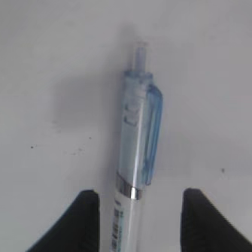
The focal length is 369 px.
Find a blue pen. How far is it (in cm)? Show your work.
Position in the image: (135, 169)
Endpoints: (116, 176), (151, 179)
Size in pixels = √((151 - 116)² + (179 - 176)²) = 35 px
Real size ≈ 1.5 cm
Depth = focal length × real size / size in pixels = 369 × 1.5 / 35 = 15.8 cm
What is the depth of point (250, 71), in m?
0.14
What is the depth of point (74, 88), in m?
0.14
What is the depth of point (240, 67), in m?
0.14
